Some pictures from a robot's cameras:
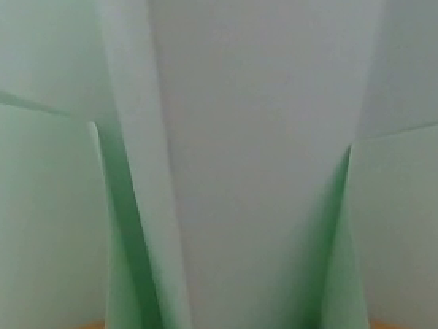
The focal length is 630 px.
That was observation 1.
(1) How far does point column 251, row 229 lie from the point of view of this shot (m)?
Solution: 0.093 m
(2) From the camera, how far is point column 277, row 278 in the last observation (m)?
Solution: 0.094 m
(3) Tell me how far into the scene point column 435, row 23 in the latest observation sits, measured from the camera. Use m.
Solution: 0.086 m
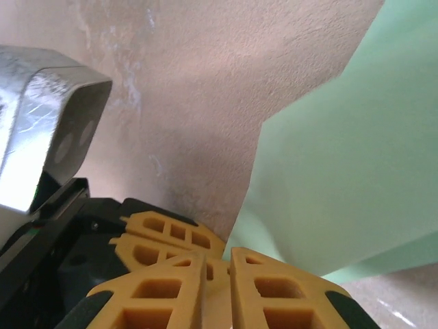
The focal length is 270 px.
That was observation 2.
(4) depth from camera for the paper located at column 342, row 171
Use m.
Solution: 0.090 m
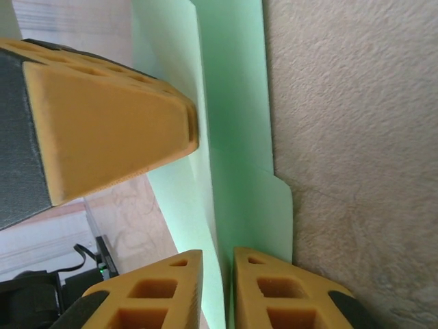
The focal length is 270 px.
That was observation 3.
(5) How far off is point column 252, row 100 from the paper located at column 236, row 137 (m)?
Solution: 0.014 m
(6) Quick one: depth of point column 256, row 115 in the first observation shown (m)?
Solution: 0.090 m
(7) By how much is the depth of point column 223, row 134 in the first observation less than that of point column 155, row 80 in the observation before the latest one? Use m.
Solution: 0.055 m
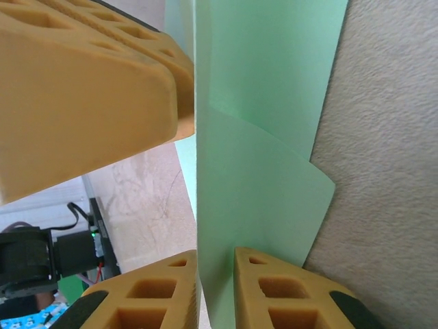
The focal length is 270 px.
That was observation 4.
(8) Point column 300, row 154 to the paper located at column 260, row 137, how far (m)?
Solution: 0.012 m
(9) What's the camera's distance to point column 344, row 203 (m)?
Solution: 0.066 m
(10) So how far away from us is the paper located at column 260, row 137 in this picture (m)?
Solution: 0.077 m
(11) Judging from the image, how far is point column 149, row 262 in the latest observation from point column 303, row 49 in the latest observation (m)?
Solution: 0.210 m
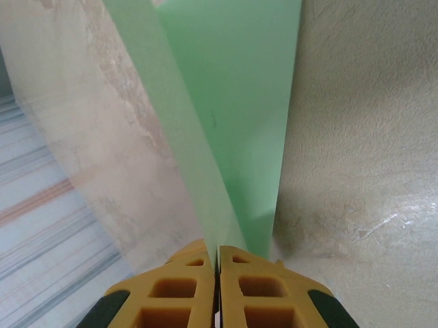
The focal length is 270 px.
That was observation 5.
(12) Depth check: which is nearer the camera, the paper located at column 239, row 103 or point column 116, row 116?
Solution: the paper located at column 239, row 103
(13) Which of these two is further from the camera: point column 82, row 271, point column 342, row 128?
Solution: point column 82, row 271
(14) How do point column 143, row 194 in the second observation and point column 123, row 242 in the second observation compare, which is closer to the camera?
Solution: point column 123, row 242 in the second observation
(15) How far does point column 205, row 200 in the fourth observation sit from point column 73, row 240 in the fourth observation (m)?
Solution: 0.404 m
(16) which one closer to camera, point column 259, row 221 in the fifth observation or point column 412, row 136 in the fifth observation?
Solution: point column 412, row 136 in the fifth observation
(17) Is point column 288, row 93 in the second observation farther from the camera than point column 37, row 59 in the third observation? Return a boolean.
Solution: true
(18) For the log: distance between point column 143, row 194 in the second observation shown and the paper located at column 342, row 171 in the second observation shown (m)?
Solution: 0.127 m
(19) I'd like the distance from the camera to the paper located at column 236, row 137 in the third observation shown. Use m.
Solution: 0.087 m
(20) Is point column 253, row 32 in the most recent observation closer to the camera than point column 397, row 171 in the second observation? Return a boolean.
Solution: false
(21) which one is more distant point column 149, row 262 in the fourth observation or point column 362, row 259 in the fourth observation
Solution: point column 149, row 262 in the fourth observation
